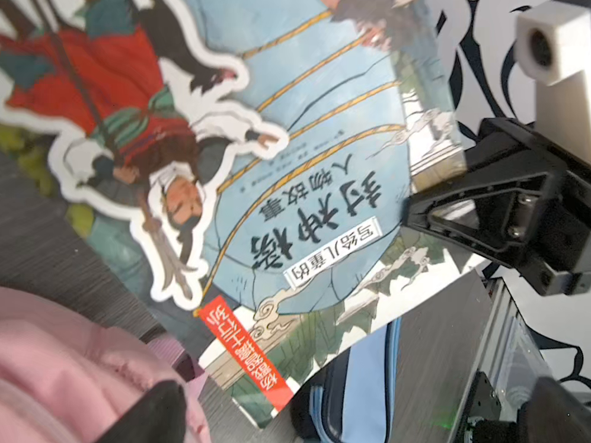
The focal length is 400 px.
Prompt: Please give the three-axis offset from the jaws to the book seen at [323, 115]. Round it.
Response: 0 inches to the left, then 1 inch up, then 4 inches forward

